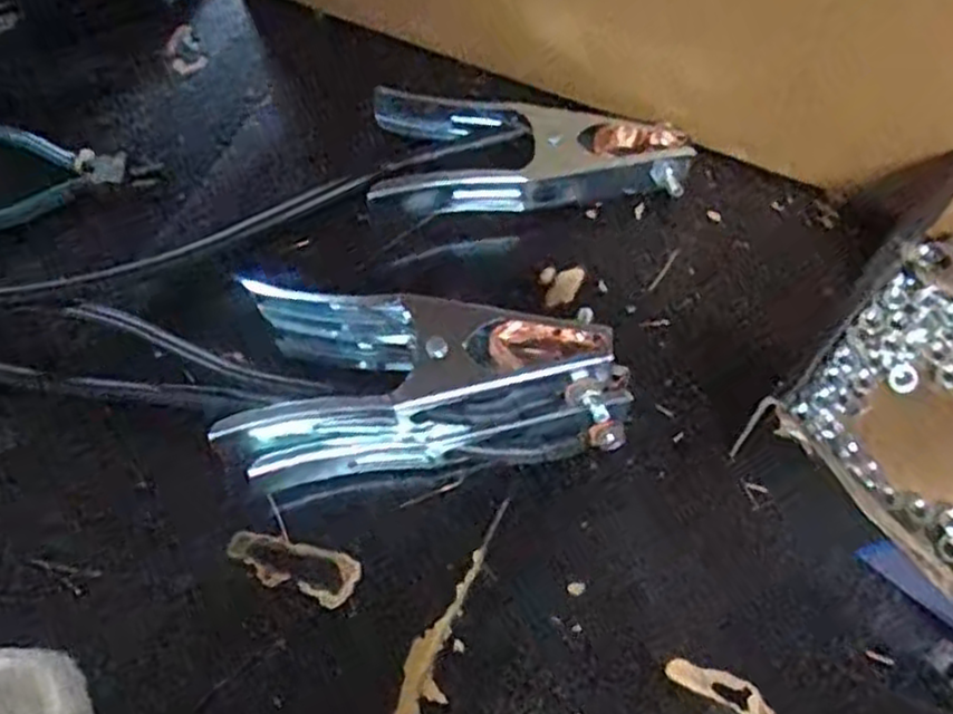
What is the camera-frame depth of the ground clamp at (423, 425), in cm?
37.1
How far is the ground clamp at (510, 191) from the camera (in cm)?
43.1
